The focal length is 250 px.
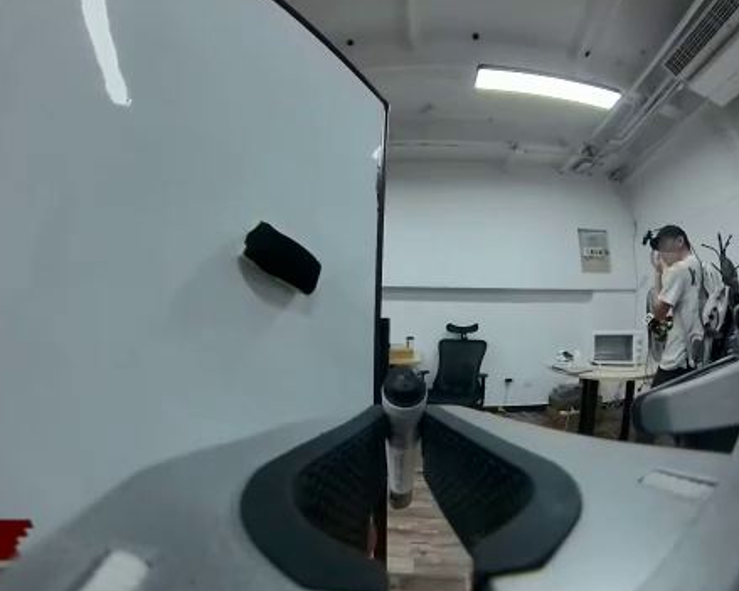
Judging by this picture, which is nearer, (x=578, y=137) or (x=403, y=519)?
(x=403, y=519)

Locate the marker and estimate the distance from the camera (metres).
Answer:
[401, 438], 0.104 metres

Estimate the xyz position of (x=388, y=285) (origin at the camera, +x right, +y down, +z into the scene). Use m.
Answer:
(0.215, -0.119, 2.973)

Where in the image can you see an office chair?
[458, 362]

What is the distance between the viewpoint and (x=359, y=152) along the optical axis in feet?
1.688

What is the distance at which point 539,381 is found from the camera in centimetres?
250.6

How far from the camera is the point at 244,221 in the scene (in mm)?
324

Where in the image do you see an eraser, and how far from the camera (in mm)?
[281,258], 332 mm

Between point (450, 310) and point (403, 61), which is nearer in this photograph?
point (403, 61)

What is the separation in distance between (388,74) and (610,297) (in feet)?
11.868

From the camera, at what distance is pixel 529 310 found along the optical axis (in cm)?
259.2

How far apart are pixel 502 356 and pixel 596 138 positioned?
2.808 meters

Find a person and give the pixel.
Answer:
(674,303)

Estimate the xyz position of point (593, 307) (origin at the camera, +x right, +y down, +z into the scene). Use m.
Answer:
(2.704, 0.176, 2.391)

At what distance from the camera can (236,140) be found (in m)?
0.302

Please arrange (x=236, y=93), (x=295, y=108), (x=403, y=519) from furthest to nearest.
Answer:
1. (x=403, y=519)
2. (x=295, y=108)
3. (x=236, y=93)

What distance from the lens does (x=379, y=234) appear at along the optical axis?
0.572 meters

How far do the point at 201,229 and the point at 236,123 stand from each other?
0.529 ft

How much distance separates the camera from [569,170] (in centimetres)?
251.8

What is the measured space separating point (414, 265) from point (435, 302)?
49.7 cm

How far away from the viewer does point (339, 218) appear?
0.468 m
